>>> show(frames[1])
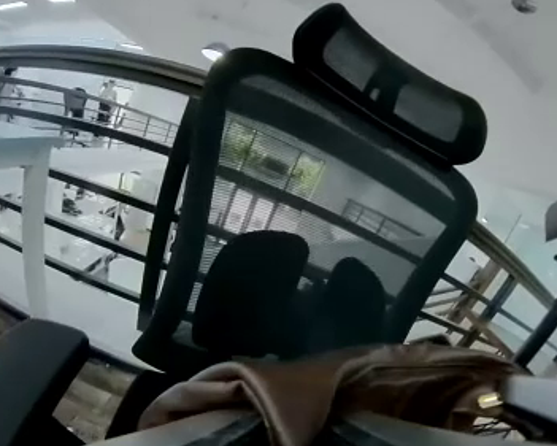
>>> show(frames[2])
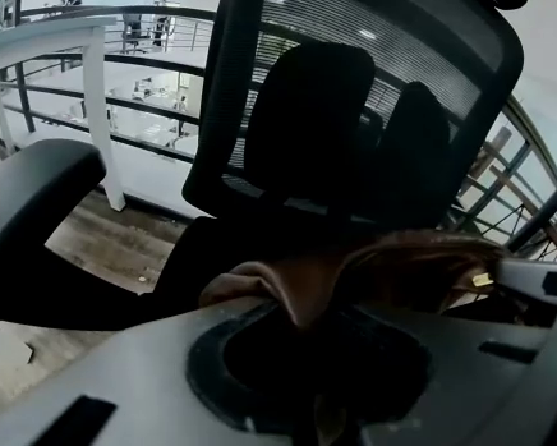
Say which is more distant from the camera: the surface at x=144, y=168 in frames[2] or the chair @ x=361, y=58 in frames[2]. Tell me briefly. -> Probably the surface at x=144, y=168 in frames[2].
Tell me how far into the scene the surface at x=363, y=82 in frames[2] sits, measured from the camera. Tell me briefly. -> Roughly 18.6 cm from the viewpoint.
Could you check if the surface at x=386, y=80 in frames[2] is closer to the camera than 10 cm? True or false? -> false
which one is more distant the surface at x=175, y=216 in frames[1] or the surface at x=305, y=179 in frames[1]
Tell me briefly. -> The surface at x=175, y=216 in frames[1] is deeper.
